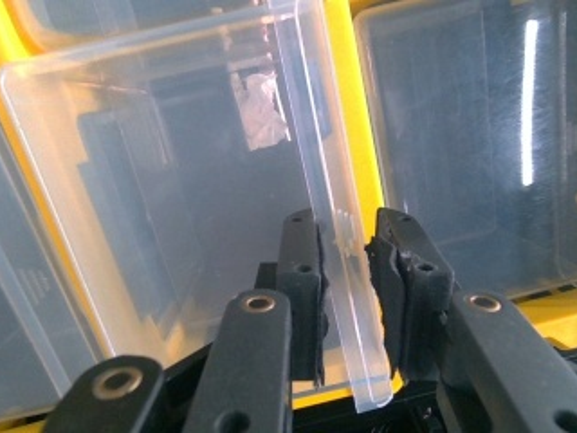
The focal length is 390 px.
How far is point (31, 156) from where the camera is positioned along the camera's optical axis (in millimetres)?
102

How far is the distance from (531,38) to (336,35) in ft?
0.211

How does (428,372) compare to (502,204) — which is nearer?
(428,372)

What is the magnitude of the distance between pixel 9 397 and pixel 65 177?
0.084 m

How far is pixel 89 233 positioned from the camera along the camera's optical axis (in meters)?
0.111

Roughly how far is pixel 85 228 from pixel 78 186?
0.037 ft

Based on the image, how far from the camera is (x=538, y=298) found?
0.149m

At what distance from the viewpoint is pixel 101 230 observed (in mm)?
115

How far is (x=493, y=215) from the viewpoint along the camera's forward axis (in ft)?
0.452

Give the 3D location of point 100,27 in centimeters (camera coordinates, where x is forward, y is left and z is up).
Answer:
(9.5, 4.5, 4.5)

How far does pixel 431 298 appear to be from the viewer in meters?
0.074

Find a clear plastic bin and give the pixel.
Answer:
(164,190)

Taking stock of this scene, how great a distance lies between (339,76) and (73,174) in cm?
7.9

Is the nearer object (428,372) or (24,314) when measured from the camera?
(428,372)

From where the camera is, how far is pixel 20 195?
0.118 meters

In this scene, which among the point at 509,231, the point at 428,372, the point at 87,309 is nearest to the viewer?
the point at 428,372

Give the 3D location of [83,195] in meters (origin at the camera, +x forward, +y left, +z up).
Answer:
(0.109, 0.055, 0.006)

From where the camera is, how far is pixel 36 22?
10.1 centimetres
